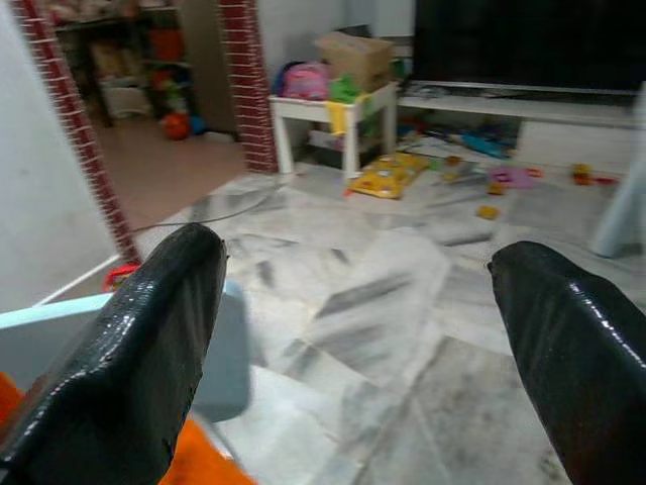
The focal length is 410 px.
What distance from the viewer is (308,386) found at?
1.035m

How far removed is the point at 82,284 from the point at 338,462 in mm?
1012

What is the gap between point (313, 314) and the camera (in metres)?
1.246

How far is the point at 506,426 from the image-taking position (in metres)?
0.917

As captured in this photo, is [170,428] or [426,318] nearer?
[170,428]

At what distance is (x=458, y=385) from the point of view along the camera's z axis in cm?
101.0

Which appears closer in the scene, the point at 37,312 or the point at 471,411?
the point at 37,312

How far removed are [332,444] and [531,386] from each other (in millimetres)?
932

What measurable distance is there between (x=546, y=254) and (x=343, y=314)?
3.845ft

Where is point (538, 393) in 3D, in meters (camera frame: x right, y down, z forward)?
(0.044, 0.031, 0.082)

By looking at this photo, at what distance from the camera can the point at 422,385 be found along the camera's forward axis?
1018 mm

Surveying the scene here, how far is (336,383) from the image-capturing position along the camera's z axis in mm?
1041

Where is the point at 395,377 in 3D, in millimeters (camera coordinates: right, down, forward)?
(186, 352, 1042)

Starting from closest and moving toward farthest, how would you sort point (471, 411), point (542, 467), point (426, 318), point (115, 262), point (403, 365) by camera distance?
point (542, 467), point (471, 411), point (403, 365), point (426, 318), point (115, 262)

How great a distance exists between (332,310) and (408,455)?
47.4 cm

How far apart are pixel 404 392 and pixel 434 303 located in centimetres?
33.4

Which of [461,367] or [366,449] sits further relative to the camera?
[461,367]

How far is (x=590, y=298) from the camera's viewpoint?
0.071 m

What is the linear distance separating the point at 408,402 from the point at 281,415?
309 millimetres

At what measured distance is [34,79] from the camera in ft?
3.634

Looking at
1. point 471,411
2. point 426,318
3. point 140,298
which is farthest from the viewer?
point 426,318

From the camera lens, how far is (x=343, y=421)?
953 mm

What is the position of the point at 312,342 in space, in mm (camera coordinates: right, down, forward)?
(-29, 289, 1157)
